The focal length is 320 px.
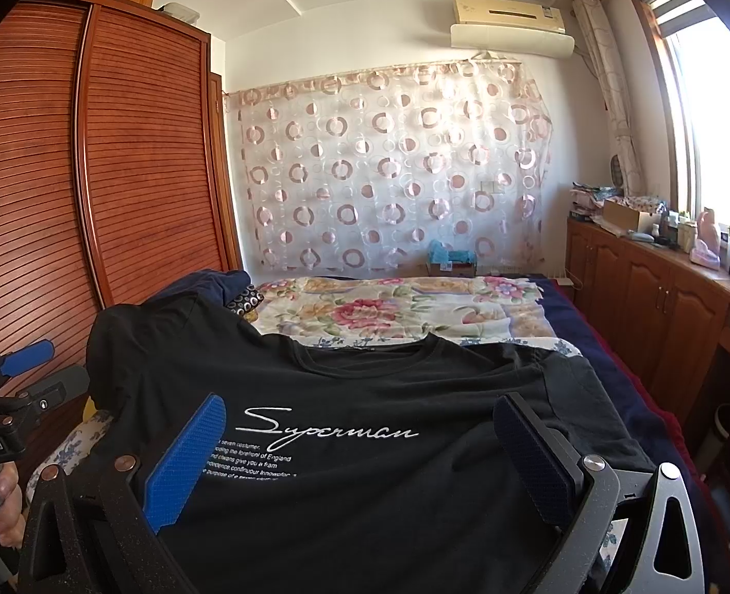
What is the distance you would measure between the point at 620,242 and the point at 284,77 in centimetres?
228.1

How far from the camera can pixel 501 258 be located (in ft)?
6.456

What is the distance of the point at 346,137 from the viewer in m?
1.896

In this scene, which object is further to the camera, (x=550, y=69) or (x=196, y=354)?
(x=550, y=69)

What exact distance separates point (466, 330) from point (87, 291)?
3.777 feet

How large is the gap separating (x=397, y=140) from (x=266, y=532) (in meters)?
2.050

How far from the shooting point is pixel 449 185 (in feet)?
6.211

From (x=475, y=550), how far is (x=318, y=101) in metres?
2.256

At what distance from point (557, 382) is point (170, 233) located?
3.949 ft

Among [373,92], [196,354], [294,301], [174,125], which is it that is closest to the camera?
[196,354]

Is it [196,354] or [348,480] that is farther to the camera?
[196,354]

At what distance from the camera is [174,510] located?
6.3 centimetres

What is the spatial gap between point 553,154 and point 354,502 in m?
2.190

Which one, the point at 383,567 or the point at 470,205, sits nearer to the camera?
the point at 383,567

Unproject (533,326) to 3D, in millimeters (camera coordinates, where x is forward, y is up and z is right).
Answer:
(968, -96, 567)

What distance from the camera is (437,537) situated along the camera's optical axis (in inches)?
6.82

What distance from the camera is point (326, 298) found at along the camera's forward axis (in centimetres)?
134.1

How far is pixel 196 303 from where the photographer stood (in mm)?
392

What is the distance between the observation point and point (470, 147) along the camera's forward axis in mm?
1773

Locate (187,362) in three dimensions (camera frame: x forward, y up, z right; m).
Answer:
(0.348, -0.080, -0.220)

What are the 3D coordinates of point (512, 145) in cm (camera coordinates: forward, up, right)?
(170.1, 95.7, 92.7)

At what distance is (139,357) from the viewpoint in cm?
30.9

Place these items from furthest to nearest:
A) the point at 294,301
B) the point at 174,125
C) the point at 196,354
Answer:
the point at 294,301 → the point at 174,125 → the point at 196,354
